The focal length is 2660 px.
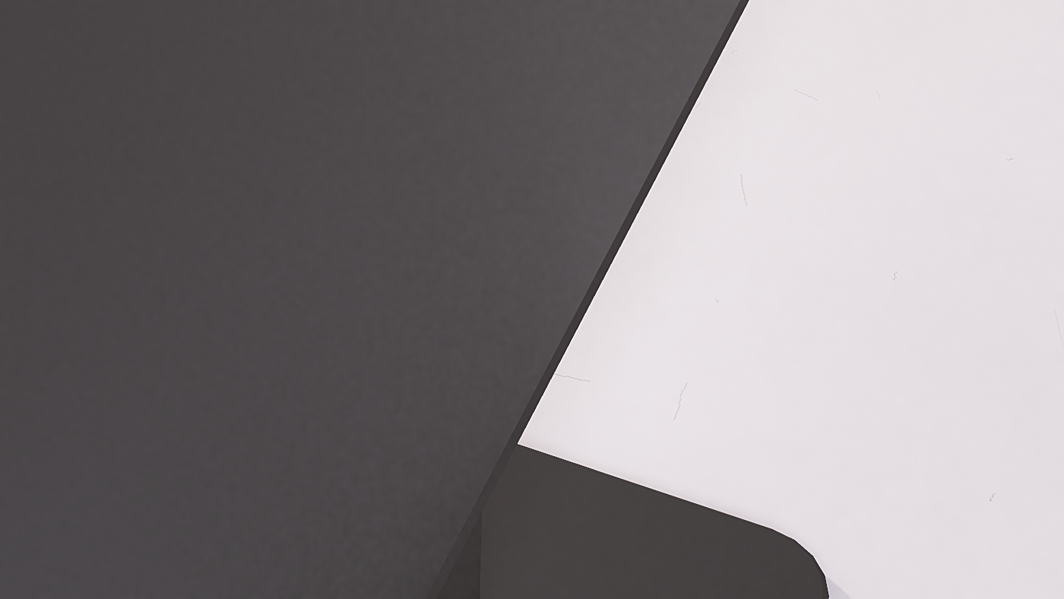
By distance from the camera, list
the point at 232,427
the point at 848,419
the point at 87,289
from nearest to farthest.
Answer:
the point at 87,289, the point at 232,427, the point at 848,419

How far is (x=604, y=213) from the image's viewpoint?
0.724 metres

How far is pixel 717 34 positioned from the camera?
31.34 inches

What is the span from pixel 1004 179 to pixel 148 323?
22.43 inches

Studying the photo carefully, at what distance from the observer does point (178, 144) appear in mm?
417

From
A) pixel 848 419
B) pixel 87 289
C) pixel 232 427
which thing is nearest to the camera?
pixel 87 289

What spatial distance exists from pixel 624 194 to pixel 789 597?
0.149 m

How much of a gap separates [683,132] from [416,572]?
34.7cm

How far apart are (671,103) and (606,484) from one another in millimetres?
138

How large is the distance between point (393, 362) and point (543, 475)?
0.275 m

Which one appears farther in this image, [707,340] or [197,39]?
[707,340]

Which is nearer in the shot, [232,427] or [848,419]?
[232,427]

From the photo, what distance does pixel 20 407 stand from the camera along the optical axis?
390 mm

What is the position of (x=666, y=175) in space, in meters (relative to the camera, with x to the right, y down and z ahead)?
(0.047, -0.044, 0.943)

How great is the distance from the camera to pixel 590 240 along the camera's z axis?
718mm

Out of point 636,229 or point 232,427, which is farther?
point 636,229

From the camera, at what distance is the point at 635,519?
830 millimetres

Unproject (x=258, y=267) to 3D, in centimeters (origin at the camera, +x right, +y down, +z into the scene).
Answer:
(-4.8, -0.6, 47.0)

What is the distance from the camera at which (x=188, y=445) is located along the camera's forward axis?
1.521 ft

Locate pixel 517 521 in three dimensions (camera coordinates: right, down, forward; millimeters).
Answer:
(-4, 69, 828)

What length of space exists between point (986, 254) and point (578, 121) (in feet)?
0.981

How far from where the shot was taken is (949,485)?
855mm

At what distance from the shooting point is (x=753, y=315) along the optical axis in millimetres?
901
